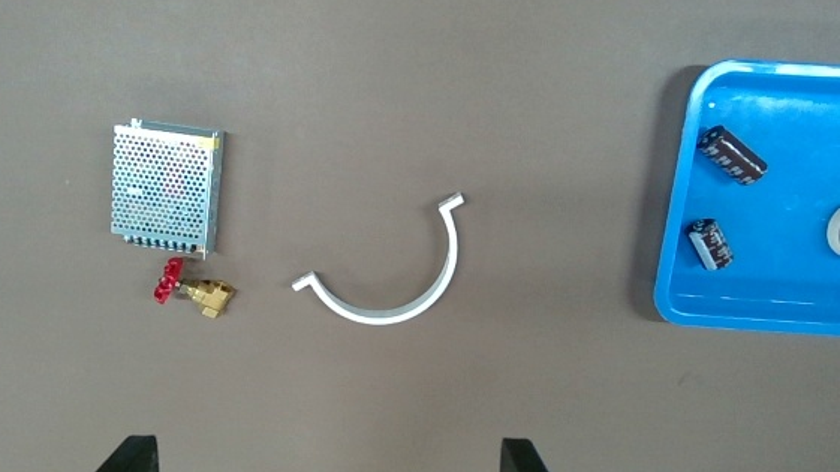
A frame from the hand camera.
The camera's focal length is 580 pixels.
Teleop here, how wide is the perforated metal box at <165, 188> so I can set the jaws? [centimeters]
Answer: About 10.5 cm, judging by the image.
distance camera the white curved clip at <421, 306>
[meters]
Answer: It's 0.607 m away.
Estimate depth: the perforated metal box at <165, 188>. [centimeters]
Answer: 57.7 cm.
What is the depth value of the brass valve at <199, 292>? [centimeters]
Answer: 61.4 cm, roughly.
